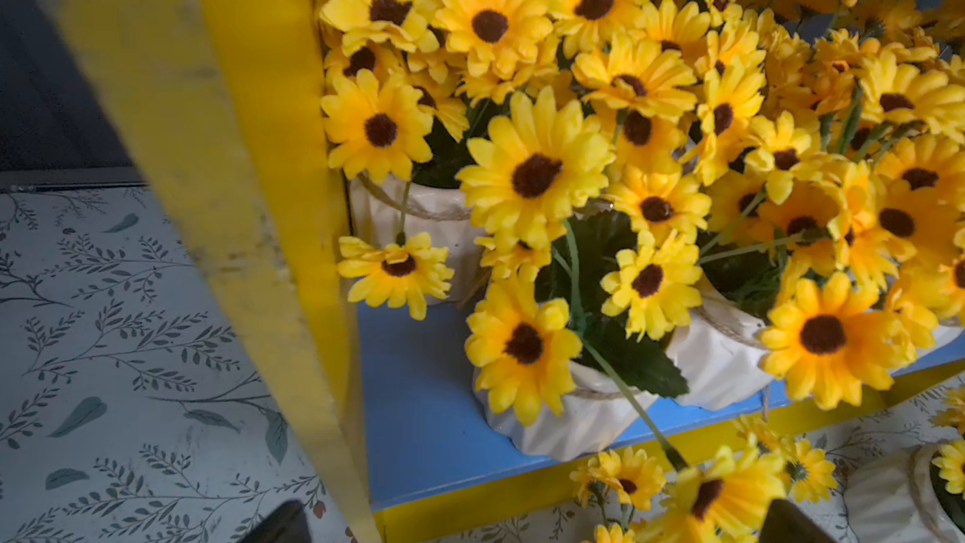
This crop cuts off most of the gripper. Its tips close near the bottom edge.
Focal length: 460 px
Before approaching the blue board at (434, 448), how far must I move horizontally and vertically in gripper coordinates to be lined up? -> left: 4.7 centimeters, down: 8.6 centimeters
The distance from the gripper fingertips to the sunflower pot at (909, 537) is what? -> around 40.3 centimeters
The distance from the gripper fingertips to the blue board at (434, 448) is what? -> around 13.7 centimeters
